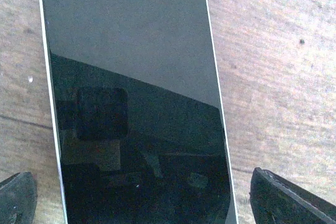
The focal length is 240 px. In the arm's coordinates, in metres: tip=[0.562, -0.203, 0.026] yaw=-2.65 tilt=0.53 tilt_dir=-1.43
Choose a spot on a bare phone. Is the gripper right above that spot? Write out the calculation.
Bare phone: at (132, 71)
Going straight down, the gripper lands at: (141, 184)
Error right in the image: about -0.003 m
Error up in the image: about 0.045 m
Image right, in the arm's axes = (cos(yaw), sin(yaw)) = (cos(-2.65), sin(-2.65)) = (-0.882, -0.472)
Image up, in the arm's axes = (-sin(yaw), cos(yaw)) = (0.472, -0.882)
Move = error right * image right + error up * image up = -0.003 * (-0.882, -0.472) + 0.045 * (0.472, -0.882) = (0.024, -0.038) m
Target = tip + move = (0.562, -0.203) + (0.024, -0.038) = (0.586, -0.241) m
Distance to move = sqrt(0.024^2 + (-0.038)^2) = 0.045 m
Lined up (within 0.02 m)? 0.045 >= 0.02, so no
